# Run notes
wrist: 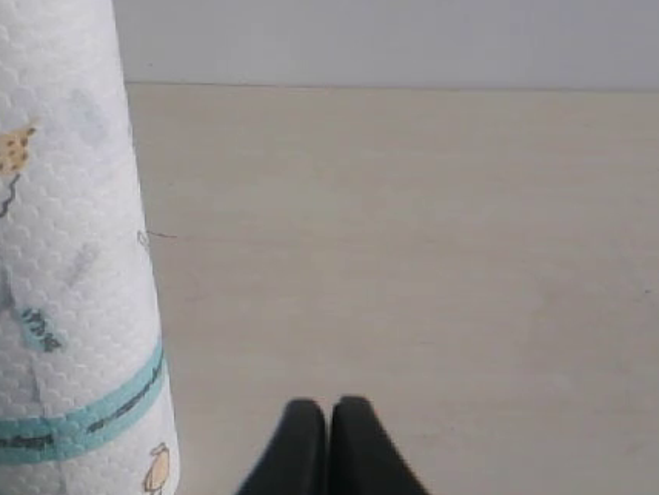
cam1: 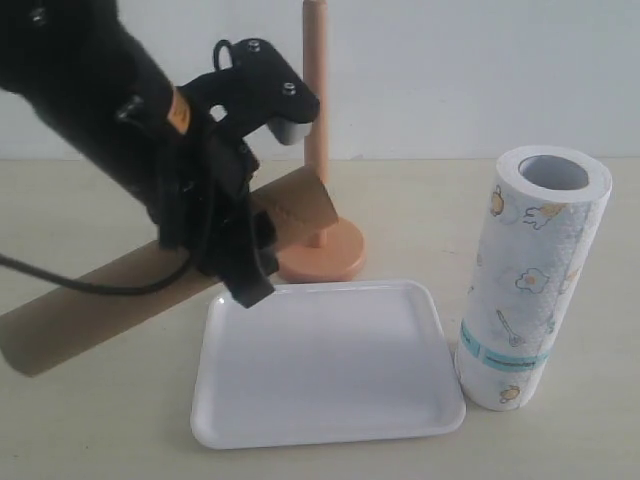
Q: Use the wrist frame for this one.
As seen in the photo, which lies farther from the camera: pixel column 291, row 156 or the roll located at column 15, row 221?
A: Pixel column 291, row 156, I'd say.
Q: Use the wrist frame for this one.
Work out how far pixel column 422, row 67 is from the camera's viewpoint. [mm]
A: Its depth is about 661 millimeters.
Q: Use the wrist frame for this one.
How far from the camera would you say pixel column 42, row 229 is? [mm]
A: 216 millimeters, roughly.
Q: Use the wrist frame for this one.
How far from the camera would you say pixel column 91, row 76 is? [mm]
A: The depth is 211 millimeters.
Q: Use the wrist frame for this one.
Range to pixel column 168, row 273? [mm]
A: It's roughly 445 millimeters from the lens.
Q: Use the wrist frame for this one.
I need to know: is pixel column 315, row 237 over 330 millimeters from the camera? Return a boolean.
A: True
